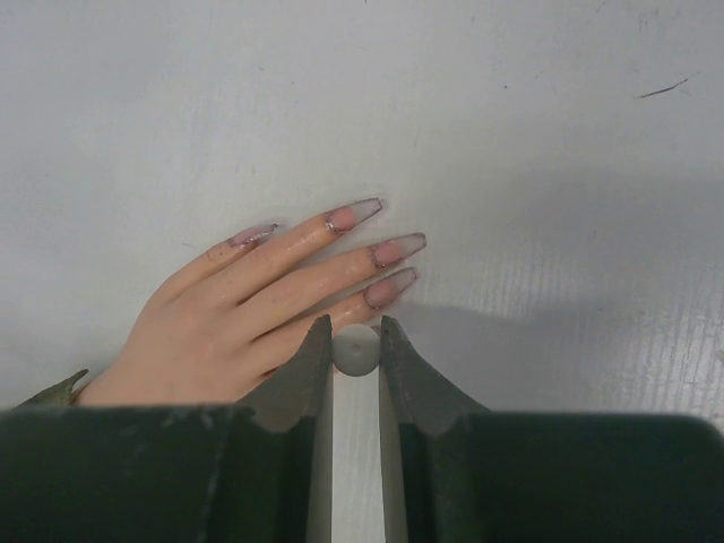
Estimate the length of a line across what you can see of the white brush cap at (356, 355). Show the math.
Real span ≈ 1.5 cm
Opposite edges: (356, 324), (356, 376)
Span in pixels = 376 − 324 = 52 px
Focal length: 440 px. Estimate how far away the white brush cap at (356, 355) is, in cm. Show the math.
Depth = focal length × real span ÷ span in pixels = 440 × 1.5 ÷ 52 = 12.7 cm
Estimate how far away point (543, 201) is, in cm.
16.4
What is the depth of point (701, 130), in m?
0.142
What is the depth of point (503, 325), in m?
0.169
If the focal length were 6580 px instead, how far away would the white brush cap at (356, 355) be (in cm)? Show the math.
Depth = focal length × real span ÷ span in pixels = 6580 × 1.5 ÷ 52 = 189.8 cm
